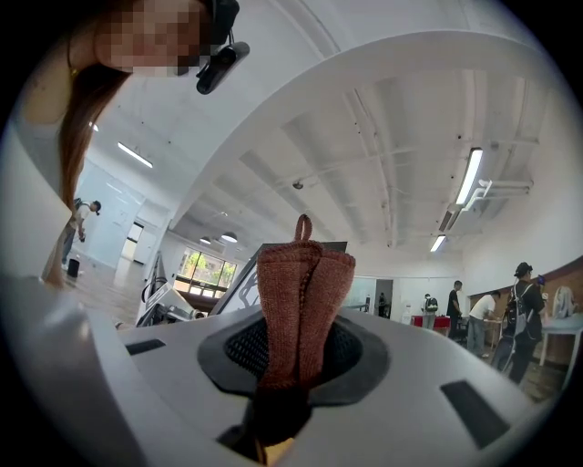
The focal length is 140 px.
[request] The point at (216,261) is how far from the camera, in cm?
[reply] 850.2 cm
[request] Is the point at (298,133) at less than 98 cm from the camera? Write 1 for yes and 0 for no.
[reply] 0
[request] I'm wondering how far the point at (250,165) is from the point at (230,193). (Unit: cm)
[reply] 172.8 cm
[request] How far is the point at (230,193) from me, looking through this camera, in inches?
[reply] 183.5 in
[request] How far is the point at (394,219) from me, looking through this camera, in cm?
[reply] 370.8 cm
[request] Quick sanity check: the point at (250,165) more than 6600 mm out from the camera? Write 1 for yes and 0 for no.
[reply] 0
